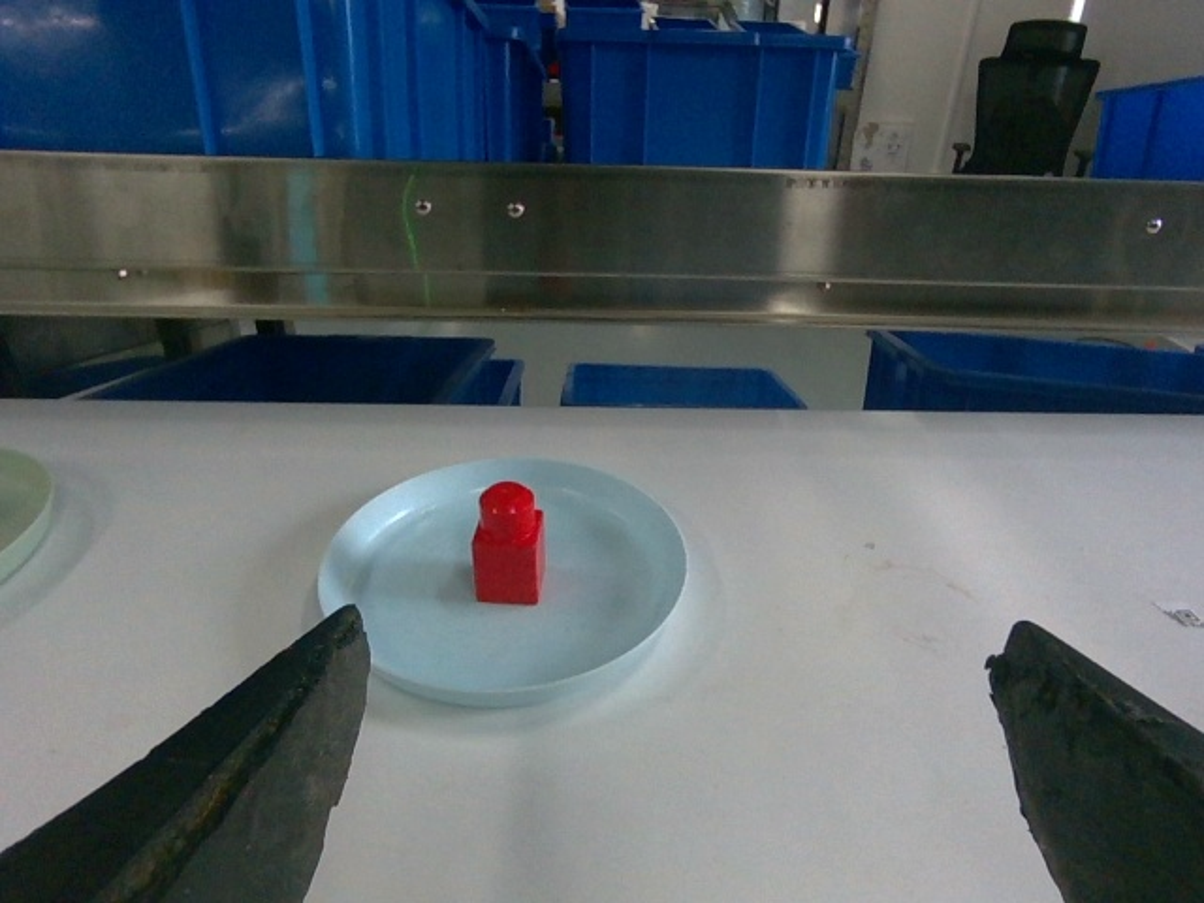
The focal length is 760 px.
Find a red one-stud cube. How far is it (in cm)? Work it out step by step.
Pixel: (508, 540)
Endpoints: (508, 482), (508, 602)
Size in the image = 602 − 482 = 120 px
Actual size ≈ 6.1 cm
Depth = focal length × actual size / size in the image = 760 × 6.1 / 120 = 38.6 cm
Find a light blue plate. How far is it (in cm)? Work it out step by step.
Pixel: (399, 559)
Endpoints: (318, 583), (681, 583)
Size in the image = 681 − 318 = 363 px
Actual size ≈ 17.8 cm
Depth = focal length × actual size / size in the image = 760 × 17.8 / 363 = 37.3 cm
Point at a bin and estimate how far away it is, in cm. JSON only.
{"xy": [922, 371], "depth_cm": 85.4}
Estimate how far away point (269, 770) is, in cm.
7.5
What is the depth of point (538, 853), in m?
0.268
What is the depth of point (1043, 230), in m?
0.490
